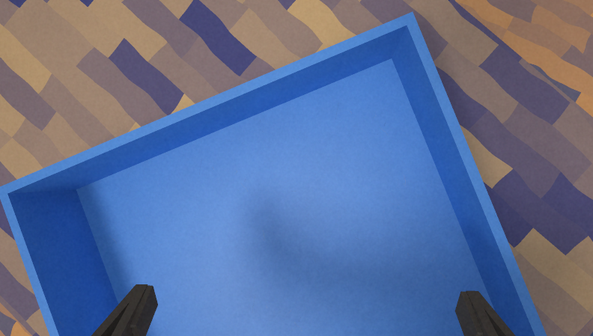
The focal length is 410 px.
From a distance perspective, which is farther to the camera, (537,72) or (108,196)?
(108,196)

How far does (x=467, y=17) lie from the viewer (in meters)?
0.233

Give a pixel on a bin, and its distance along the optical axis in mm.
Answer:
(281, 215), 239 mm

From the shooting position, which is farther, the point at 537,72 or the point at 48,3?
the point at 48,3

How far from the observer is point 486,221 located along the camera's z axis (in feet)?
0.588

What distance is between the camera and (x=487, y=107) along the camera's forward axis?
231 mm

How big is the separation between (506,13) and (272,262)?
0.640 feet

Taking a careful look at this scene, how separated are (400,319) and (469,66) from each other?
14.8 cm

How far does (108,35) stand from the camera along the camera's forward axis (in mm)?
255

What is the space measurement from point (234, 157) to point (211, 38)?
7.4 cm

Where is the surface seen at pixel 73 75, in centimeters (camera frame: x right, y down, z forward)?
(-13.9, -5.8, 25.7)

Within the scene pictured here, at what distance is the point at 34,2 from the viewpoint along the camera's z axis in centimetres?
26.0

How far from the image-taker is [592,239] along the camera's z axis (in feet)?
0.737

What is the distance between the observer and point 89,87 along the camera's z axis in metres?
0.256

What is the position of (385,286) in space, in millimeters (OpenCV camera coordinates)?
(51, 68, 233)

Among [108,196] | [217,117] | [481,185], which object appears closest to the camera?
[481,185]

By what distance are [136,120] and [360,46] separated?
0.146 m

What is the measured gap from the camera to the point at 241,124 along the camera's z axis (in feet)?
0.796
